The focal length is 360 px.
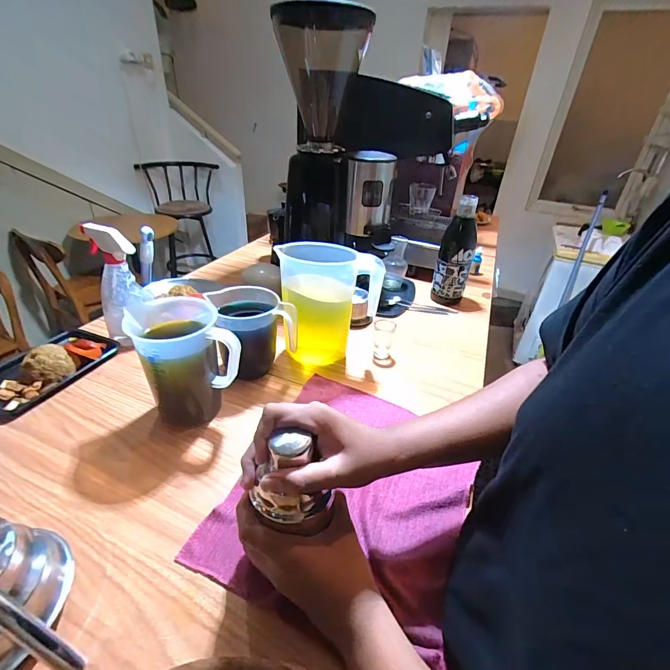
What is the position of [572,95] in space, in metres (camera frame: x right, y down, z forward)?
(1.438, -1.453, 2.168)

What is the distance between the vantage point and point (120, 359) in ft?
2.189

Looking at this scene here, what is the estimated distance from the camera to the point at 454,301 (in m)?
0.923

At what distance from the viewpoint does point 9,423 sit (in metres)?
0.529

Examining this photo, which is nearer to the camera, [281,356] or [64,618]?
[64,618]

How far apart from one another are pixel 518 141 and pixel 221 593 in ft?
9.451

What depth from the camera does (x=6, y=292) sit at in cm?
150.1

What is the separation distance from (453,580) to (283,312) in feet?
1.376

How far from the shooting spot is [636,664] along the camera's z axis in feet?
0.470

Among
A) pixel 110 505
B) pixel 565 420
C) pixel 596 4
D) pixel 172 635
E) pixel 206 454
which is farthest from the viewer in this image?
pixel 596 4

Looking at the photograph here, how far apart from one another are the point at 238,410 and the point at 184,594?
0.260m

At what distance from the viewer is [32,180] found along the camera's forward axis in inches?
74.53

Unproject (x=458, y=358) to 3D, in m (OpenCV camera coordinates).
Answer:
(0.258, 0.049, 0.745)

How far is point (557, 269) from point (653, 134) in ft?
3.239

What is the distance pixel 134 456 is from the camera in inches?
19.17

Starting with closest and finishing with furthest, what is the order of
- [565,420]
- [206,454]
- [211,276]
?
1. [565,420]
2. [206,454]
3. [211,276]

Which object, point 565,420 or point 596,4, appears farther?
point 596,4

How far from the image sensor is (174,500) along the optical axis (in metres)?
0.441

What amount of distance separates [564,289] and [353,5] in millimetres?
1816

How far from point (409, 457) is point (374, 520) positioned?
13.4cm

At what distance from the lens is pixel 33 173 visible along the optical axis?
190.6cm

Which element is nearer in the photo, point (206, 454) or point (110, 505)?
point (110, 505)

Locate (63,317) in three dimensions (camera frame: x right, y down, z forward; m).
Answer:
(-1.542, -0.099, 2.029)
